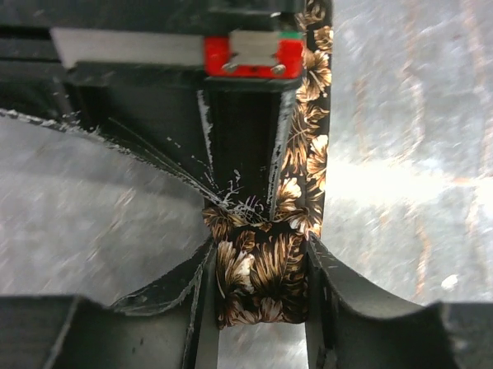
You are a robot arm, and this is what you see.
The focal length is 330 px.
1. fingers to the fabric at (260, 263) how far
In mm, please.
34 mm.
